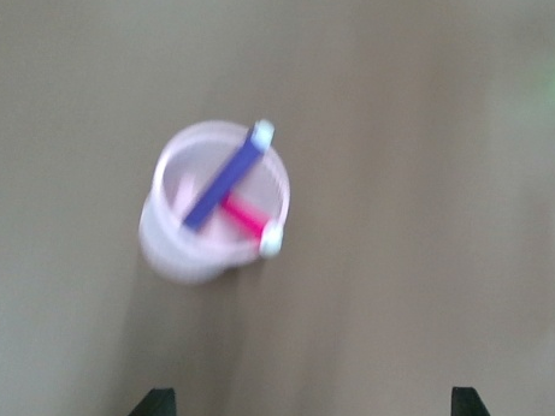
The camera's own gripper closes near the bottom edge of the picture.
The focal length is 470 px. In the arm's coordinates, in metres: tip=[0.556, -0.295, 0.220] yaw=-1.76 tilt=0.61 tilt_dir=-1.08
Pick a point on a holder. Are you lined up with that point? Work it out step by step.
Holder: at (172, 250)
Going straight down, the gripper lands at: (190, 378)
Offset right in the image ≈ -0.029 m
Offset up in the image ≈ 0.085 m
Image right, in the arm's axes = (cos(yaw), sin(yaw)) = (cos(-1.76), sin(-1.76)) = (-0.188, -0.982)
Image up, in the arm's axes = (-sin(yaw), cos(yaw)) = (0.982, -0.188)
Move = offset right × image right + offset up × image up = -0.029 × (-0.188, -0.982) + 0.085 × (0.982, -0.188) = (0.089, 0.012) m
Target = tip + move = (0.556, -0.295) + (0.089, 0.012) = (0.645, -0.283) m
Length of the move = √(0.089² + 0.012²) = 0.090 m
Lined up (within 0.02 m)? 0.090 ≥ 0.02, so no
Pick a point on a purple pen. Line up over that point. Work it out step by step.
Purple pen: at (225, 179)
Going straight down, the gripper lands at: (190, 378)
Offset right in the image ≈ -0.003 m
Offset up in the image ≈ 0.129 m
Image right, in the arm's axes = (cos(yaw), sin(yaw)) = (cos(-1.76), sin(-1.76)) = (-0.188, -0.982)
Image up, in the arm's axes = (-sin(yaw), cos(yaw)) = (0.982, -0.188)
Move = offset right × image right + offset up × image up = -0.003 × (-0.188, -0.982) + 0.129 × (0.982, -0.188) = (0.127, -0.021) m
Target = tip + move = (0.556, -0.295) + (0.127, -0.021) = (0.683, -0.316) m
Length of the move = √(0.127² + (-0.021)²) = 0.129 m
Lined up before moving (within 0.02 m)? 0.129 ≥ 0.02, so no
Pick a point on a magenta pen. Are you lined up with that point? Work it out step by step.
Magenta pen: at (244, 219)
Going straight down, the gripper lands at: (190, 378)
Offset right in the image ≈ 0.018 m
Offset up in the image ≈ 0.110 m
Image right, in the arm's axes = (cos(yaw), sin(yaw)) = (cos(-1.76), sin(-1.76)) = (-0.188, -0.982)
Image up, in the arm's axes = (-sin(yaw), cos(yaw)) = (0.982, -0.188)
Move = offset right × image right + offset up × image up = 0.018 × (-0.188, -0.982) + 0.110 × (0.982, -0.188) = (0.105, -0.038) m
Target = tip + move = (0.556, -0.295) + (0.105, -0.038) = (0.661, -0.333) m
Length of the move = √(0.105² + (-0.038)²) = 0.112 m
Lined up (within 0.02 m)? 0.112 ≥ 0.02, so no
